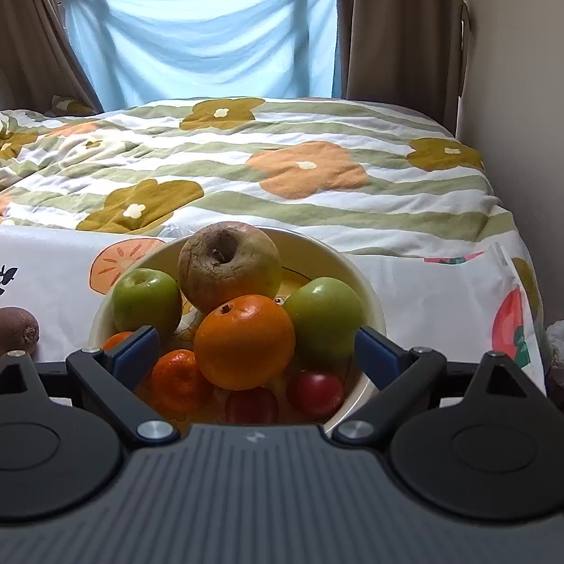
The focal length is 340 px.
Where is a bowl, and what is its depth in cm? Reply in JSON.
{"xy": [307, 258], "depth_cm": 27.7}
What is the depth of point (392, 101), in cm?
123.3
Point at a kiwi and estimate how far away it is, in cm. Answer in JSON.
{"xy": [9, 329], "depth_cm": 22.5}
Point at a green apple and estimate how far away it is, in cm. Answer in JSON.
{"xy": [324, 310], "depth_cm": 20.0}
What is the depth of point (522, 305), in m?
0.206
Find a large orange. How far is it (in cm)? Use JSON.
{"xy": [246, 341], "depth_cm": 17.2}
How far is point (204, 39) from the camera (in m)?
1.324
